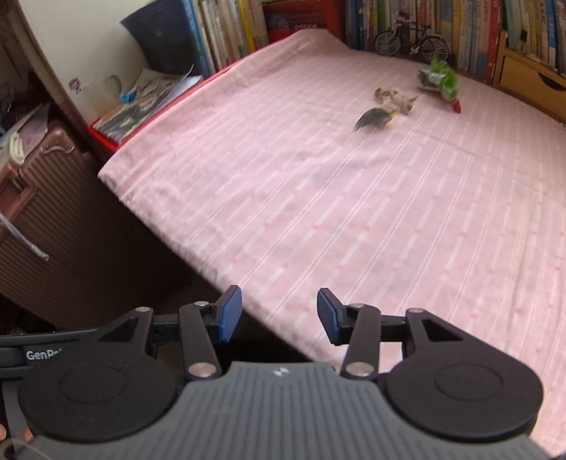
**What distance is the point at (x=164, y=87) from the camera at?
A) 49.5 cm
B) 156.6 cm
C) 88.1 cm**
A

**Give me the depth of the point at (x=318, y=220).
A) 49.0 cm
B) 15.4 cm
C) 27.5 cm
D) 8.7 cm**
C

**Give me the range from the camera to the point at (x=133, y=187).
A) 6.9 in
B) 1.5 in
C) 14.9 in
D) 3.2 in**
C

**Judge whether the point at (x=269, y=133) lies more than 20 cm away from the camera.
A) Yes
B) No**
A

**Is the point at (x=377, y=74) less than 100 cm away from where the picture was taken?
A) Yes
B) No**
A

